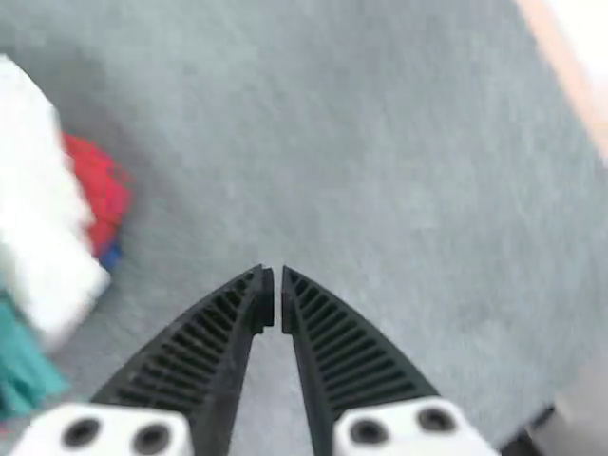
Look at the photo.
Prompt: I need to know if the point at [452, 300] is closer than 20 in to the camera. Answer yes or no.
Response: Yes

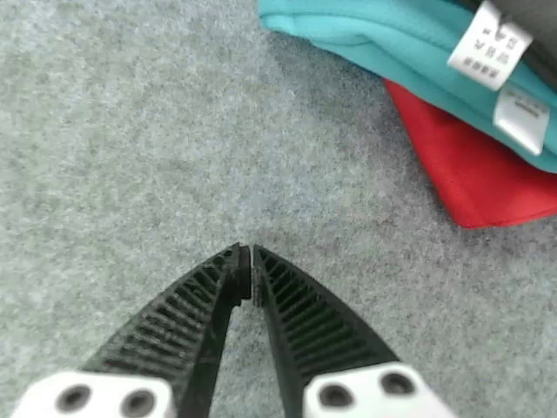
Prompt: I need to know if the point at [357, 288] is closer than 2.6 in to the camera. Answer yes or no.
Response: No

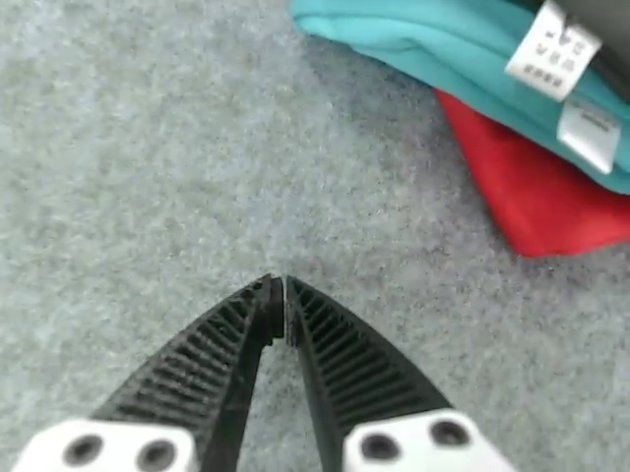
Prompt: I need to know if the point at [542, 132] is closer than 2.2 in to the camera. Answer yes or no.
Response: No

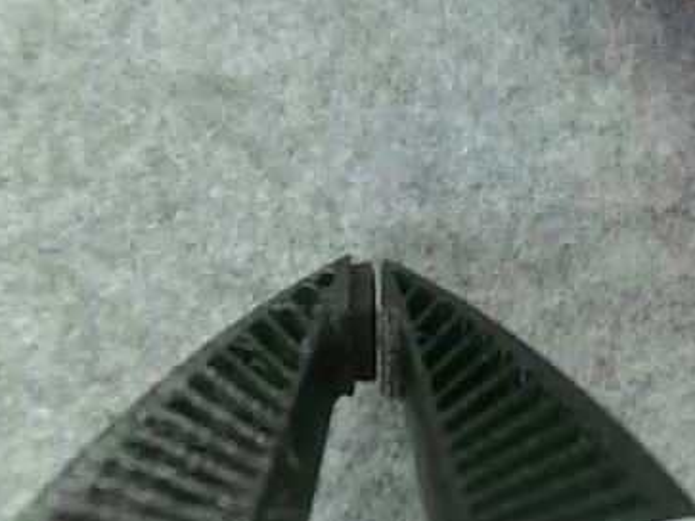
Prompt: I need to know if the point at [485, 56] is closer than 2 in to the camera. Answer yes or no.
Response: No

